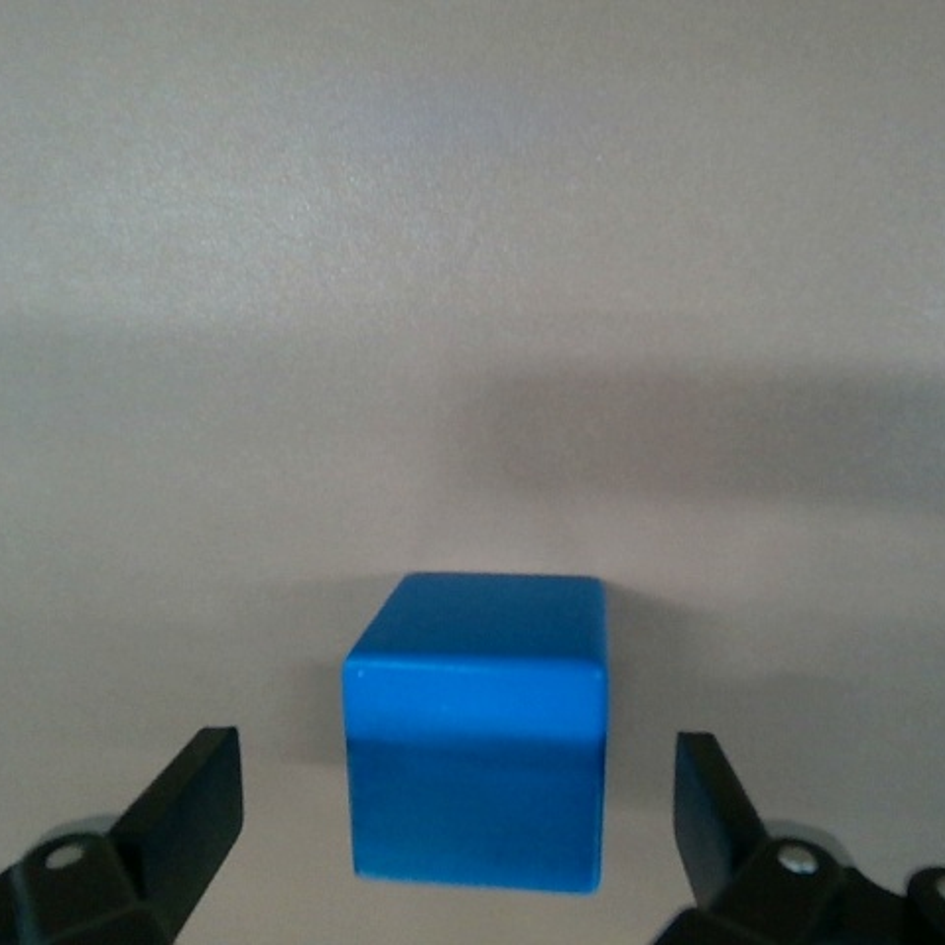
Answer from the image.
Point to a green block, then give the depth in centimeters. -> no green block in this image
Estimate the straight-line distance from the gripper tips to the blue block. In centimeters, please. Digits only. -> 3.0
